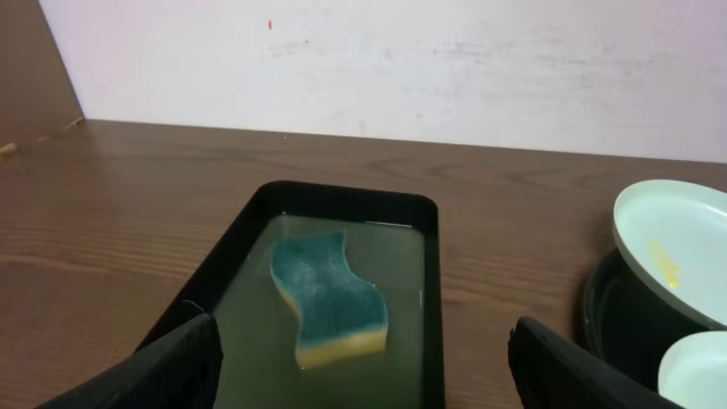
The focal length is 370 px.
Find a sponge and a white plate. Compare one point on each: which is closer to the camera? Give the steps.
Sponge: at (336, 302), depth ≈ 27.2 cm
White plate: at (670, 211), depth ≈ 37.8 cm
Comparison: 27.2 < 37.8
Closer to the camera: sponge
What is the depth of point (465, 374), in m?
0.260
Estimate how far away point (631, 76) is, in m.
0.516
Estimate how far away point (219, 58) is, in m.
0.540
